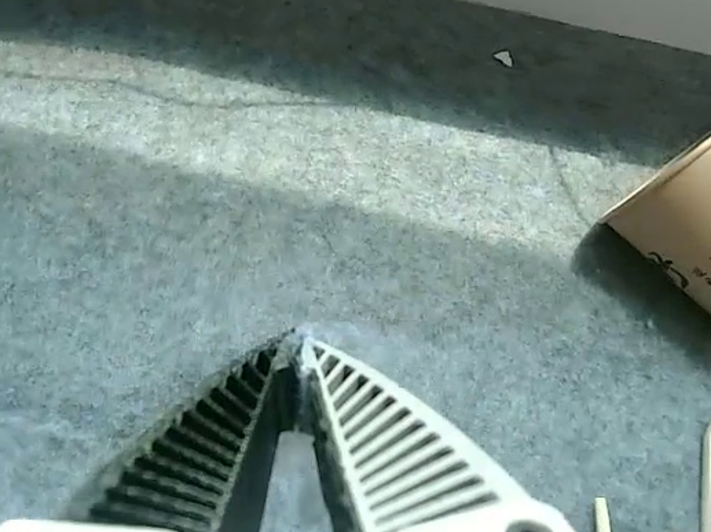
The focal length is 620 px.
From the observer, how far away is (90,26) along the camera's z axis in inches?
12.50

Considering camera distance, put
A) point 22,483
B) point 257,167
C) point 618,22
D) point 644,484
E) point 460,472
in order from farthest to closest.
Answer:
point 618,22, point 257,167, point 644,484, point 22,483, point 460,472

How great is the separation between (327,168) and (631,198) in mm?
135

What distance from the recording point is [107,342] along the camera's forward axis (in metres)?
0.240

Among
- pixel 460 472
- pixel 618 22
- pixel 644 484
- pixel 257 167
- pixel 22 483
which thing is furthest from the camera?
pixel 618 22

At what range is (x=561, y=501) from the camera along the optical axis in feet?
0.790

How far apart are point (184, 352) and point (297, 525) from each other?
7.7 centimetres

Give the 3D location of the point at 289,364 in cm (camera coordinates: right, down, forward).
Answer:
(-1.4, 2.1, 13.0)

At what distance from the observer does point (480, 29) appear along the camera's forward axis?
36.5 centimetres

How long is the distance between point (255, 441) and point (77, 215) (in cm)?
19.7

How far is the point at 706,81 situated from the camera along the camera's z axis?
0.374 metres

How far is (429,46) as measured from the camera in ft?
1.157

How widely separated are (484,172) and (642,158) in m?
0.091

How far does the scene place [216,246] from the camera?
26.9 cm

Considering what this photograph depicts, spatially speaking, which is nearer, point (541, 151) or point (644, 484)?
point (644, 484)

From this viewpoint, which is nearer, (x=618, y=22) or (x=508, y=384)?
(x=508, y=384)

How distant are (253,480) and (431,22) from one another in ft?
1.049

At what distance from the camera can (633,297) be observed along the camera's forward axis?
0.293 m

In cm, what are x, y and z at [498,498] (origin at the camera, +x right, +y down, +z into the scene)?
(1.9, 3.2, 8.6)

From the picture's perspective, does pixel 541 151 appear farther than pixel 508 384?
Yes

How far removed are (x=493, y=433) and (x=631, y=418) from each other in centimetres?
6.1

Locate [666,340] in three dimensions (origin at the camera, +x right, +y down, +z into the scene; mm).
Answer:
(139, 33, 284)

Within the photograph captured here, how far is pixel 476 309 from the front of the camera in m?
0.275
